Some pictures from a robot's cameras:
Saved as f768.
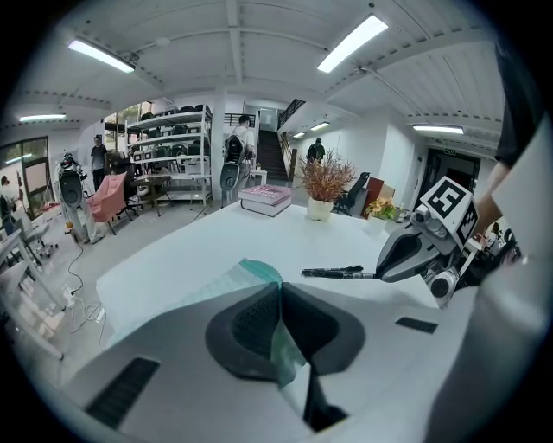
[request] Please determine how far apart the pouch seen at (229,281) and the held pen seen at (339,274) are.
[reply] 0.21 meters
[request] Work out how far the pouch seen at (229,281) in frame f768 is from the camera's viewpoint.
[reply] 0.20 meters
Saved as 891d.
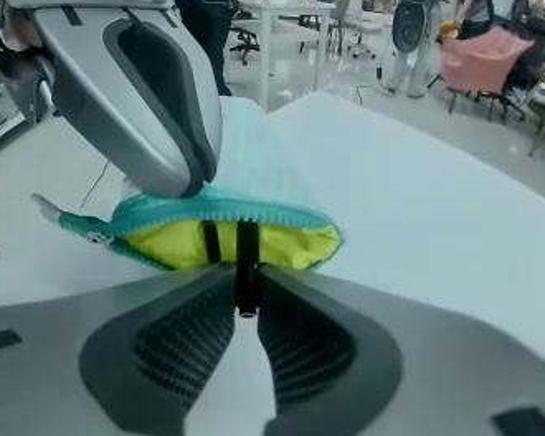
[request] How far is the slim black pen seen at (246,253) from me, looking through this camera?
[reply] 0.13 meters
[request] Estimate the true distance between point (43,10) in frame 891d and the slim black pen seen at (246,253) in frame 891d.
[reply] 0.15 meters
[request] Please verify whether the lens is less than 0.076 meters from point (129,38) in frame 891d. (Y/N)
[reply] N
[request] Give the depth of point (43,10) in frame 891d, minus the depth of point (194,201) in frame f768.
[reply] -2.60 meters
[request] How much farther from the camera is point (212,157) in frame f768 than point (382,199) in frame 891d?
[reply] 2.27 meters
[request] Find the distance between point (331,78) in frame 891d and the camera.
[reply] 2.25 meters
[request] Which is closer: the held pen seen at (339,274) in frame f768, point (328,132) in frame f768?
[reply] the held pen seen at (339,274) in frame f768
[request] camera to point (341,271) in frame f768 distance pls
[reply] 0.25 meters
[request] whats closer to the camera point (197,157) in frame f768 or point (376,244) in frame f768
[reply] point (376,244) in frame f768
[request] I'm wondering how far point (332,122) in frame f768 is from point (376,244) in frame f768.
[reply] 5.21 meters
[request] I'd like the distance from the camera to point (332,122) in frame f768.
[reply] 3.80 meters
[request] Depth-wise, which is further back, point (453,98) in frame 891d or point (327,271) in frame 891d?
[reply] point (453,98) in frame 891d
